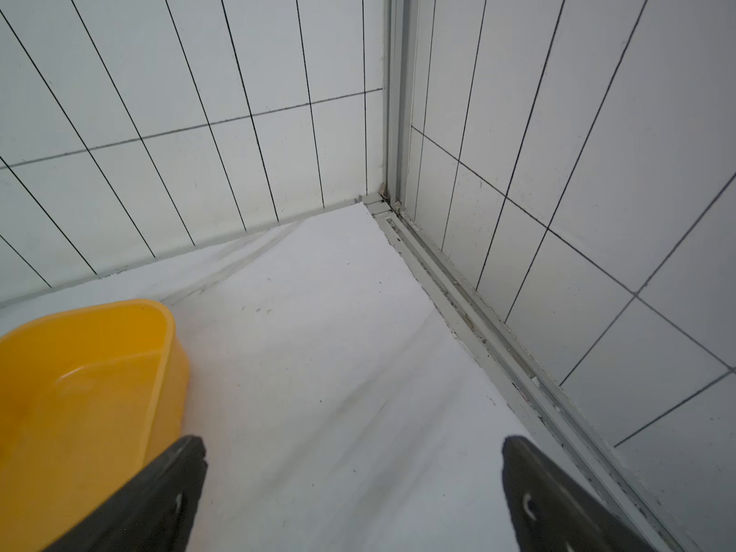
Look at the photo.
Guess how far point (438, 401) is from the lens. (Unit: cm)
27.5 centimetres
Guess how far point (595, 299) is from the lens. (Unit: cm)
27.2 centimetres
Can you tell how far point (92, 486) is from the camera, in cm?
23.2 centimetres
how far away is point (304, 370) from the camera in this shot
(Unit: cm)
29.7 centimetres
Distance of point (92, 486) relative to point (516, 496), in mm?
311 millimetres
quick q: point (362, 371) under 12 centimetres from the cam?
no
